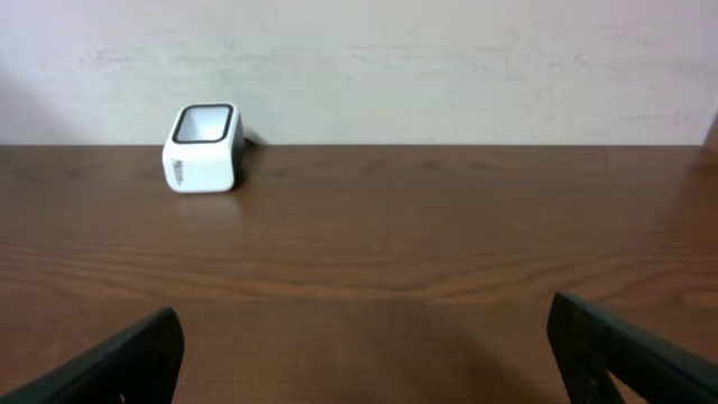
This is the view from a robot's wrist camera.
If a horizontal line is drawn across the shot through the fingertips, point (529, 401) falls below it.
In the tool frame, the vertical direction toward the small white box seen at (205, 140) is down.
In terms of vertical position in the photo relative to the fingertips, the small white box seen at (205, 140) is further up.
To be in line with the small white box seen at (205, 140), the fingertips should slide 19 cm to the left.
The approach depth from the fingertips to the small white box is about 38 cm.
